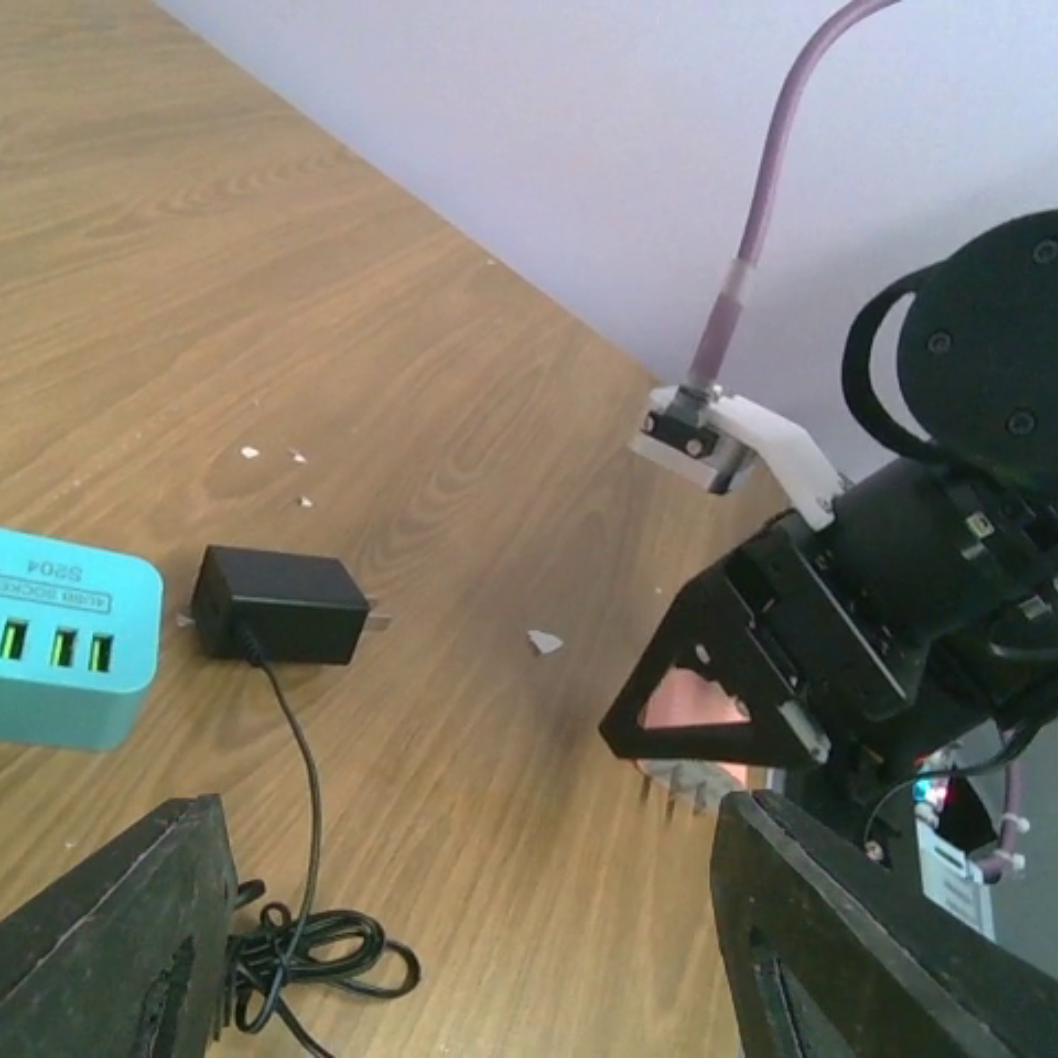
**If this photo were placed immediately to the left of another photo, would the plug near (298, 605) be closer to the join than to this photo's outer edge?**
no

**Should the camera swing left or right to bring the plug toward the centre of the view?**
left

